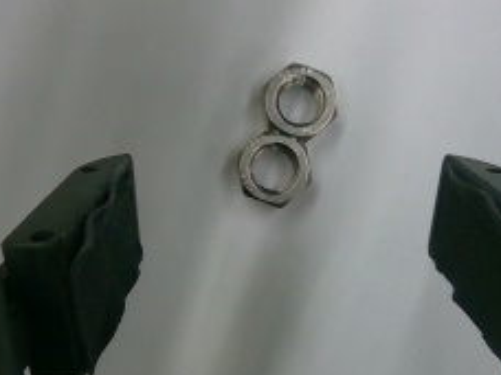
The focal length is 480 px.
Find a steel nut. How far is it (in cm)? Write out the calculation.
Position in the image: (273, 196)
Edges: (274, 134), (274, 205)
Apparent span = 205 - 134 = 71 px
True span ~ 2.1 cm
Distance = focal length * true span / apparent span = 480 * 2.1 / 71 = 14.2 cm
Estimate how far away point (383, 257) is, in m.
0.154
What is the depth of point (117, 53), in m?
0.150
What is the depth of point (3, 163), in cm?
15.0
